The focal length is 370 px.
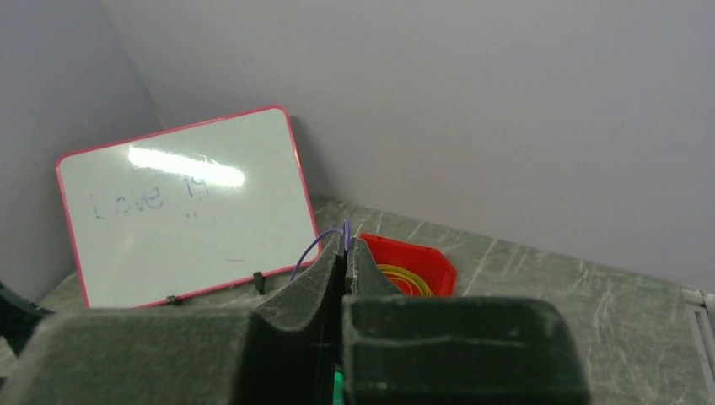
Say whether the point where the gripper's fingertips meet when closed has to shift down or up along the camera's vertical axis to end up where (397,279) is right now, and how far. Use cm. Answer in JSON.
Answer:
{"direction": "down", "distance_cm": 12.6}

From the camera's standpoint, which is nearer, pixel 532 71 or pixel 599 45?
pixel 599 45

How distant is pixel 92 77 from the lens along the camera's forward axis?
700 millimetres

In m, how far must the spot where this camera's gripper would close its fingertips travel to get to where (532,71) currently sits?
0.48

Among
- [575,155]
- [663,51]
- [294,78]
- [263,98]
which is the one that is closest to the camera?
[663,51]

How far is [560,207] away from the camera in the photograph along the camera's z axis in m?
0.64

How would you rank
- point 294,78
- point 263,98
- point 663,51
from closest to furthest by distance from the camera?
point 663,51 → point 294,78 → point 263,98

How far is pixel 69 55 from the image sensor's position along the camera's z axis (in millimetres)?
656

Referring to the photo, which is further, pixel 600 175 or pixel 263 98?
pixel 263 98

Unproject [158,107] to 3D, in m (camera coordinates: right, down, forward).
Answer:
(-0.476, -0.216, 0.843)

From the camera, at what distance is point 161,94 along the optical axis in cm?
81.0

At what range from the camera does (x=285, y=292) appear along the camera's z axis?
91 mm

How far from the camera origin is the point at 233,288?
2.231 feet

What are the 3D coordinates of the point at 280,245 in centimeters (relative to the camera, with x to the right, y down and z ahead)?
(-15.1, 8.0, 66.1)

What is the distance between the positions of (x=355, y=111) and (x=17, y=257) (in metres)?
0.65

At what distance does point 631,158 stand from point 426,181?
0.33 m

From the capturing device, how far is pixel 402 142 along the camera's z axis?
669 millimetres

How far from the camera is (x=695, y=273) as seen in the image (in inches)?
25.06

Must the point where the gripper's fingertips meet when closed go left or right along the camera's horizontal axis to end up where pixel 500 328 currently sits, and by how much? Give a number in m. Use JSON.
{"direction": "right", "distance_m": 0.018}

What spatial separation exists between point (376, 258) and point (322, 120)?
0.28 meters

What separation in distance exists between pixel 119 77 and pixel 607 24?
0.87 metres

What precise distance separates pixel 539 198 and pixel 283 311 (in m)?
0.66

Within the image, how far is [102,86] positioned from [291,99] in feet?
1.27

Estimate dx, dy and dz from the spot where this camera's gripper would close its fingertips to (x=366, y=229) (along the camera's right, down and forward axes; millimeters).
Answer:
(11, 41, 620)

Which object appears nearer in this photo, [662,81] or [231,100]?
[662,81]

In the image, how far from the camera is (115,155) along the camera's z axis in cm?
64.9

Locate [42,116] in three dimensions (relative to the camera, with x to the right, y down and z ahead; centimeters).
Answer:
(-56.4, -14.7, 63.4)
